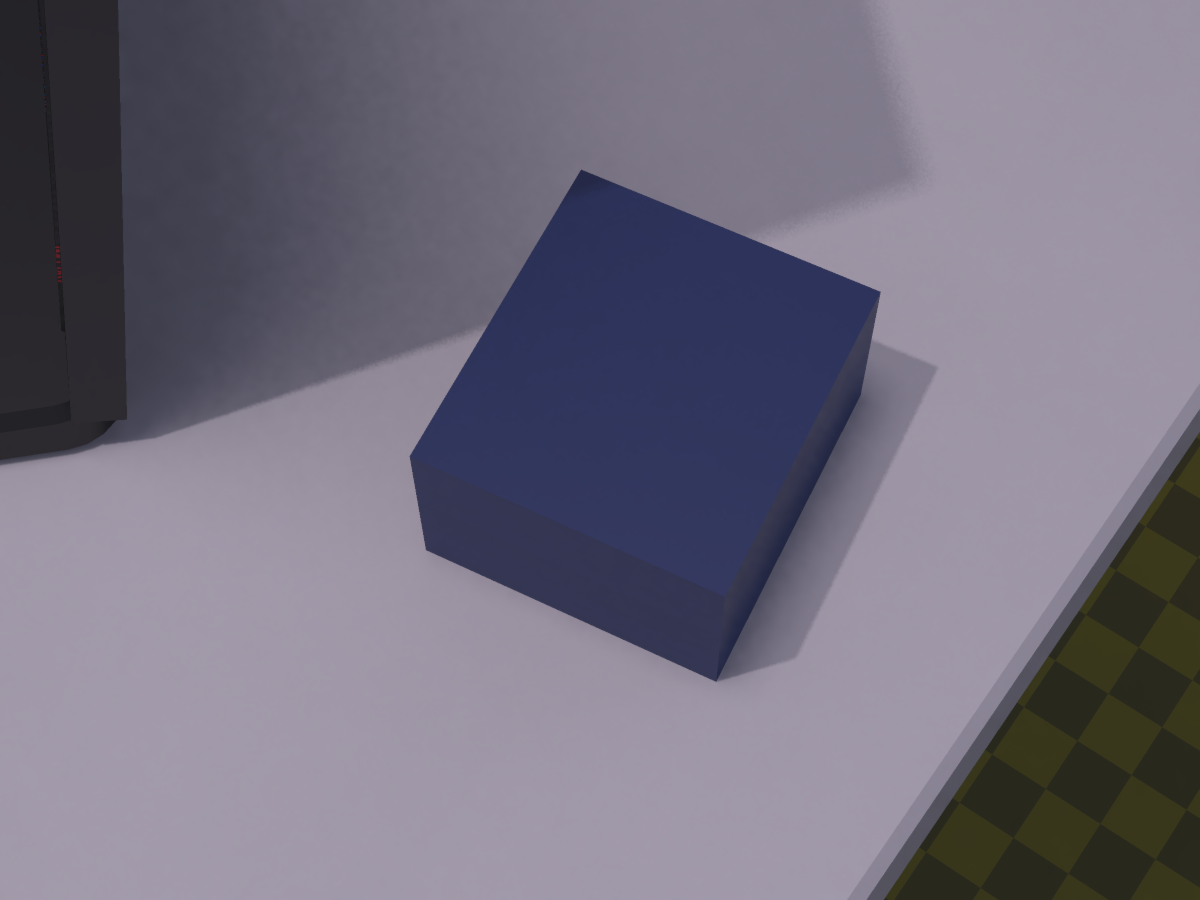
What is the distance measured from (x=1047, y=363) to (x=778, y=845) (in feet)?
0.287

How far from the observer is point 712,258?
1.063 feet

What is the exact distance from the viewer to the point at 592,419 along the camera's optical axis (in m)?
0.312

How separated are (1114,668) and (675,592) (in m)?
0.946

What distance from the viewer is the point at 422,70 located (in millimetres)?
376

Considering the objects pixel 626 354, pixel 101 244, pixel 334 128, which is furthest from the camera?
pixel 334 128

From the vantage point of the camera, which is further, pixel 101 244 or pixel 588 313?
pixel 588 313

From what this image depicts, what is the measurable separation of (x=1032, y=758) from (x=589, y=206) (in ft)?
2.983

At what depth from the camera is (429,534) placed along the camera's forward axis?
0.331 m

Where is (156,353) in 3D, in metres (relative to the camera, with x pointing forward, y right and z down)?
(0.352, -0.068, -0.015)

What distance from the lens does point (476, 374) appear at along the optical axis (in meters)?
0.316

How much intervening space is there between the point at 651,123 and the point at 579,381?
72 millimetres

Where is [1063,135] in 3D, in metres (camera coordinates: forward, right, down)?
(0.370, 0.075, -0.051)

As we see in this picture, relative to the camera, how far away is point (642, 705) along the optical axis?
325mm

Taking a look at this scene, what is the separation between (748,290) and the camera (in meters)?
0.322

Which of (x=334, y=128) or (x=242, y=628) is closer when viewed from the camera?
(x=242, y=628)

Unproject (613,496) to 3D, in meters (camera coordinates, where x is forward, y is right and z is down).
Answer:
(0.307, 0.002, 0.006)

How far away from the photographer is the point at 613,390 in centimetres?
31.4

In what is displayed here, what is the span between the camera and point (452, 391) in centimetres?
31.4

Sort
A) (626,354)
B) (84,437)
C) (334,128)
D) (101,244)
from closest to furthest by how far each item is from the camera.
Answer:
(101,244) < (626,354) < (84,437) < (334,128)

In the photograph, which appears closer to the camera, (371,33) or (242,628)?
(242,628)

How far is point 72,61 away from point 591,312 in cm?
8.6

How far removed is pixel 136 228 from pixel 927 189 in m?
0.125
